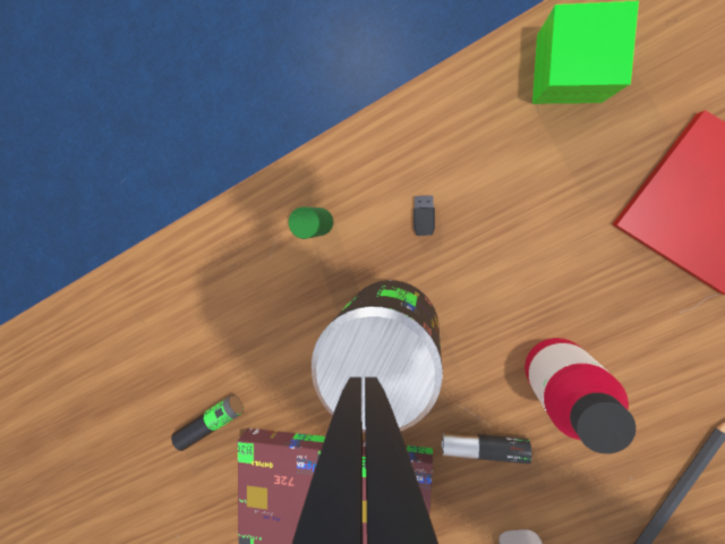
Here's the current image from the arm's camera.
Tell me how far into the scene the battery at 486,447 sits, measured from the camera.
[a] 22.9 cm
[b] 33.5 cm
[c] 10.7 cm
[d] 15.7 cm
[b] 33.5 cm

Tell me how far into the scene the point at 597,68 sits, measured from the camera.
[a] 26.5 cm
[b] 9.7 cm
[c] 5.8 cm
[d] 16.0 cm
[a] 26.5 cm

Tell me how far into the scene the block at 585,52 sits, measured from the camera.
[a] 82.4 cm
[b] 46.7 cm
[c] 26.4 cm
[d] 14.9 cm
[c] 26.4 cm

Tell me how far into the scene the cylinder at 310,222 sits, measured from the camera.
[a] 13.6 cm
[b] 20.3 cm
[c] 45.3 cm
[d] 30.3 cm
[d] 30.3 cm

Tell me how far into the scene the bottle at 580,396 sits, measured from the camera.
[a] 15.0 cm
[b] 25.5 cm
[b] 25.5 cm

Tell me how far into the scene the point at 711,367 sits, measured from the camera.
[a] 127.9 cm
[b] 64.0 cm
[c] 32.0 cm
[c] 32.0 cm

